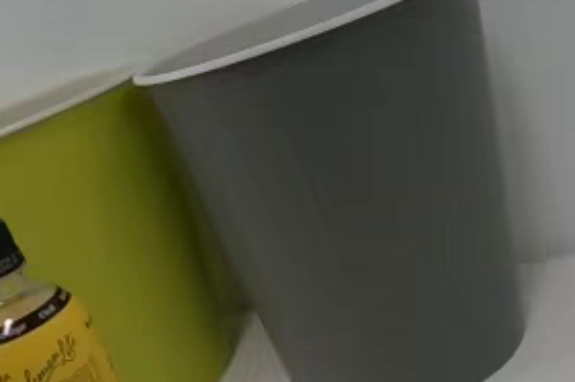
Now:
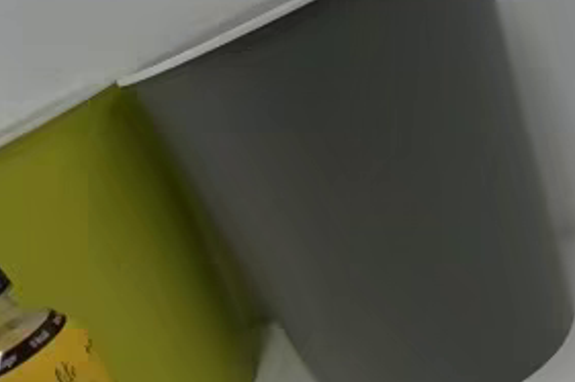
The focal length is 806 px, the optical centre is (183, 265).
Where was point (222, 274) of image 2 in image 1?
[210, 261]
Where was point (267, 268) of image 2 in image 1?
[252, 264]
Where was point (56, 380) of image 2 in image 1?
[58, 349]
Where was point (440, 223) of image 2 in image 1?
[412, 241]
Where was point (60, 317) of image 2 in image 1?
[65, 294]
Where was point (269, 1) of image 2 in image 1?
[281, 12]
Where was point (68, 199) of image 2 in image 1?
[78, 181]
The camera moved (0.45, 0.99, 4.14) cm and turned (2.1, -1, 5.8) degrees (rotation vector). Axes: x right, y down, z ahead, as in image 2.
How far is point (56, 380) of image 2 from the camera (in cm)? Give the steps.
Match in image 1: (58, 349)
Lens distortion: small
With the camera's turn undone = (58, 349) rotated by (-2.1, 1, -5.8) degrees = (82, 390)
Disparity in x = 82 - 56 = 26 px
Pixels from centre = 82 - 183 = -101 px
Depth = (focal length · move right - pixels from centre · move ahead) / disparity = (806 · 0.45 - (-101) · 4.14) / 26 = (362.7 - (-418.14)) / 26 = 780.84 / 26 = 30.0 cm
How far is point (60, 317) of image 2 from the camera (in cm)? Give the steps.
Match in image 1: (65, 294)
Lens distortion: small
With the camera's turn undone = (65, 294) rotated by (-2.1, 1, -5.8) degrees = (84, 335)
Disparity in x = 84 - 60 = 24 px
Pixels from centre = 84 - 183 = -99 px
Depth = (focal length · move right - pixels from centre · move ahead) / disparity = (806 · 0.45 - (-99) · 4.14) / 24 = (362.7 - (-409.86)) / 24 = 772.56 / 24 = 32.2 cm
